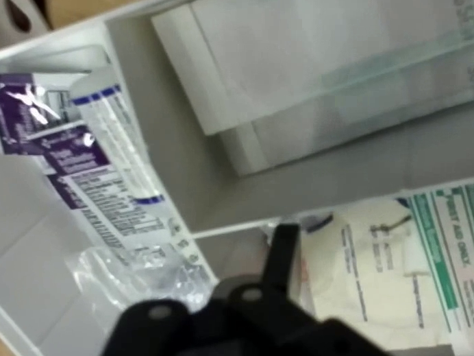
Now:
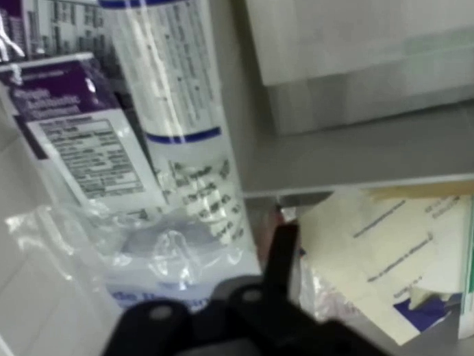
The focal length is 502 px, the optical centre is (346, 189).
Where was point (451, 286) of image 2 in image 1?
hidden
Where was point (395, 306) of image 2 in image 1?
hidden
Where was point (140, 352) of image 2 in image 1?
on the gripper
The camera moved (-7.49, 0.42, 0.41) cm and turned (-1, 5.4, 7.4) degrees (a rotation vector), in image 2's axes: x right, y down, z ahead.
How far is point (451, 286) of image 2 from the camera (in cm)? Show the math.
Same point in image 1: hidden, so can't triangulate
Depth ≈ 18.0 cm
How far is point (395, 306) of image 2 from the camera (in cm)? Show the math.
Same point in image 1: hidden, so can't triangulate
Depth ≈ 18.4 cm
